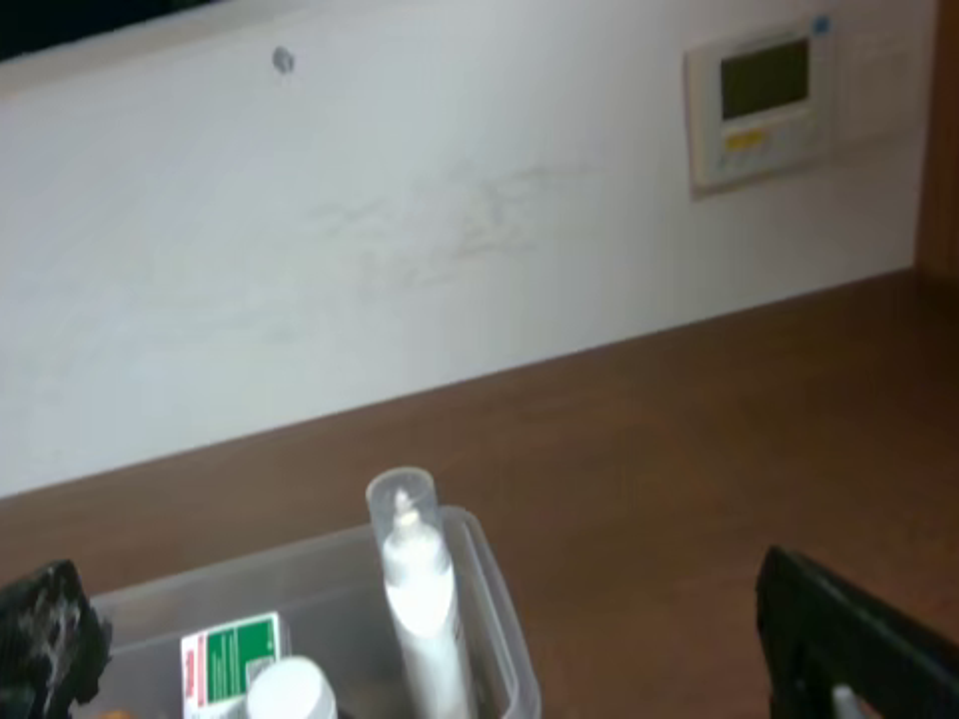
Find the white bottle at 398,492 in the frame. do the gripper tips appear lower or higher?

lower

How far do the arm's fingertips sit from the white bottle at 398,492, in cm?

19.0

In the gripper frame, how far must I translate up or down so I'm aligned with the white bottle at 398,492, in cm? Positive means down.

10.0

